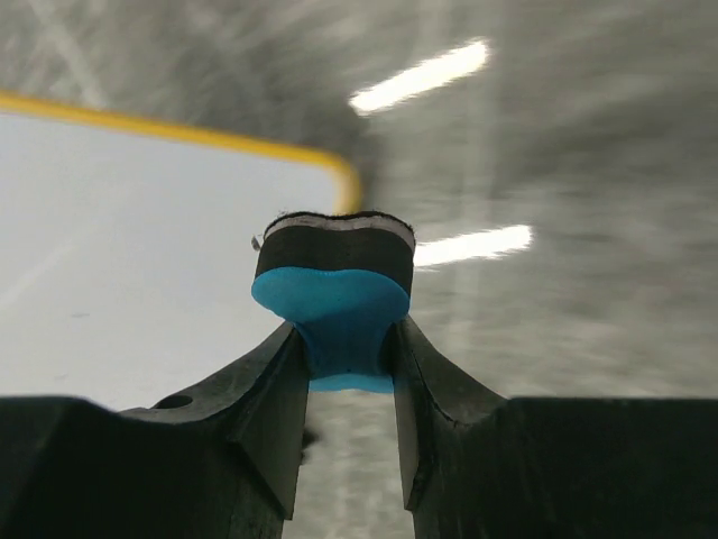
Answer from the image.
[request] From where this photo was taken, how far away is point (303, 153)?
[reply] Approximately 8 in
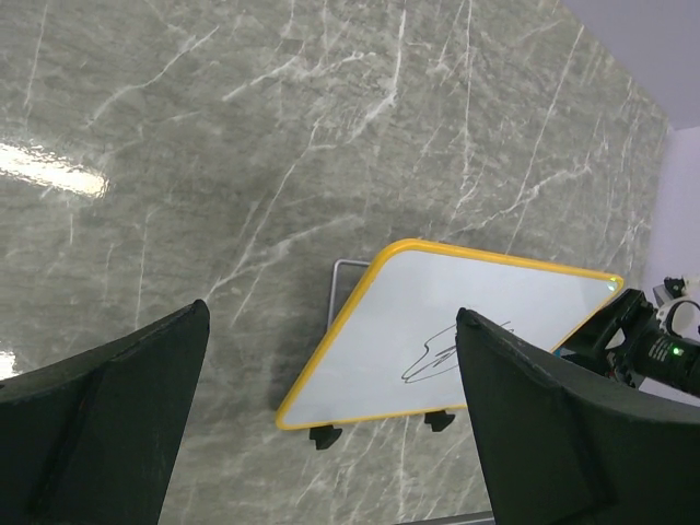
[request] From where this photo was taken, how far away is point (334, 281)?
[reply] Approximately 16 in
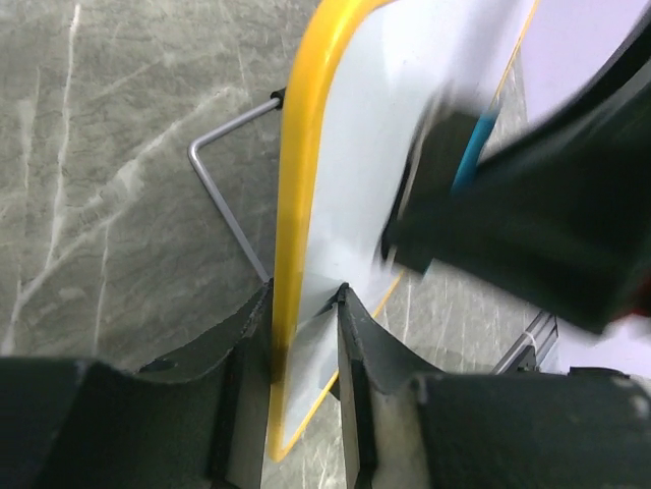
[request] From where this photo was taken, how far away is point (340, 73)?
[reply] Approximately 3 in
